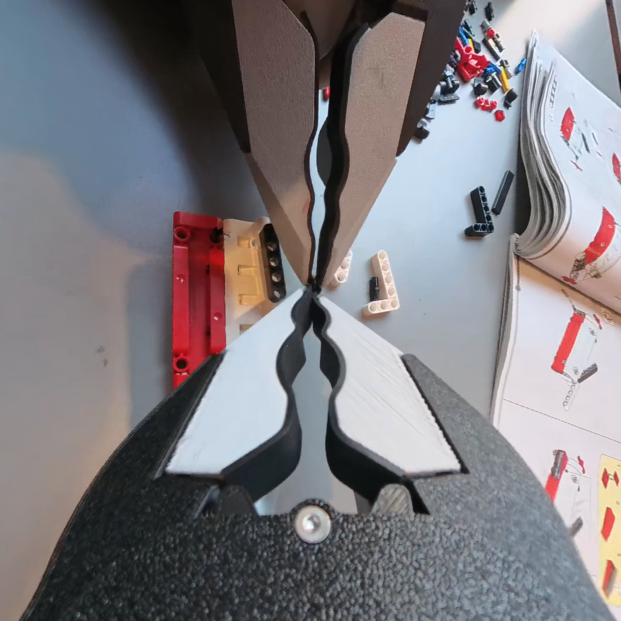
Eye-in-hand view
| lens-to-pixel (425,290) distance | 21.6 centimetres |
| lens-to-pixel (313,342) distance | 17.8 centimetres |
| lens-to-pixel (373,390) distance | 8.2 centimetres |
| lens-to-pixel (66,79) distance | 16.2 centimetres |
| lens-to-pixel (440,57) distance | 11.4 centimetres |
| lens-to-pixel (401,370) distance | 8.9 centimetres |
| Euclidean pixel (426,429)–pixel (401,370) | 2.1 centimetres |
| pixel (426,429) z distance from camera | 7.1 centimetres |
